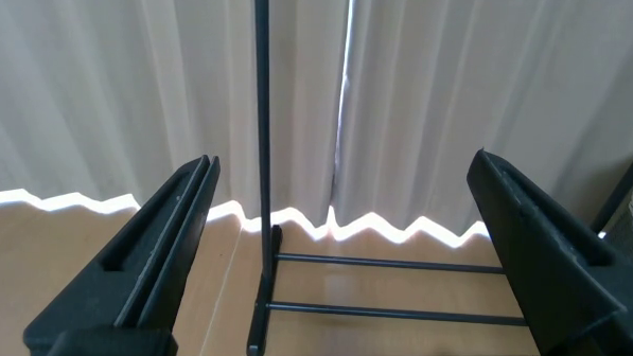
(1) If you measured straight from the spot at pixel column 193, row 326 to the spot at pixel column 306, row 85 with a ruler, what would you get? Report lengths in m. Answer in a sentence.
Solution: The 3D distance between the spot at pixel column 193, row 326 and the spot at pixel column 306, row 85 comes to 0.645 meters.
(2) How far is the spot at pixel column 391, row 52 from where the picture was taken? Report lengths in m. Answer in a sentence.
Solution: The spot at pixel column 391, row 52 has a depth from the camera of 0.804 meters.
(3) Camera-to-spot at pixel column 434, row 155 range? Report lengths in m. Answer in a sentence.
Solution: The estimated depth of the spot at pixel column 434, row 155 from the camera is 0.939 meters.
